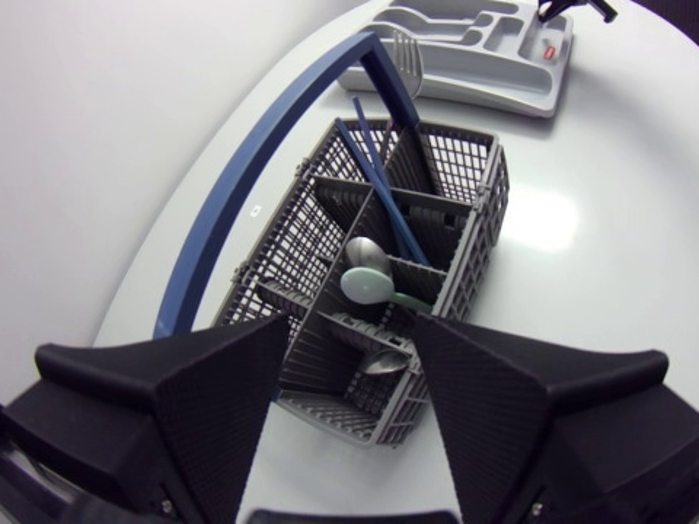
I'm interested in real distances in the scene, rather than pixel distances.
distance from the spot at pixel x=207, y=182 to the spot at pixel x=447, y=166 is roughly 44.1 centimeters
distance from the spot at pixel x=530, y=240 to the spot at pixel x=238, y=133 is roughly 54.0 centimeters
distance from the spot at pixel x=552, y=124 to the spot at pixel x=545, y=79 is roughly 7.0 centimeters
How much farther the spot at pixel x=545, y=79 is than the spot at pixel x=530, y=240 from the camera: 4.2 centimeters.
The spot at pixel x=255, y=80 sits 66.5 centimeters from the camera.
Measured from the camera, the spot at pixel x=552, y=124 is 31.6 centimeters away.
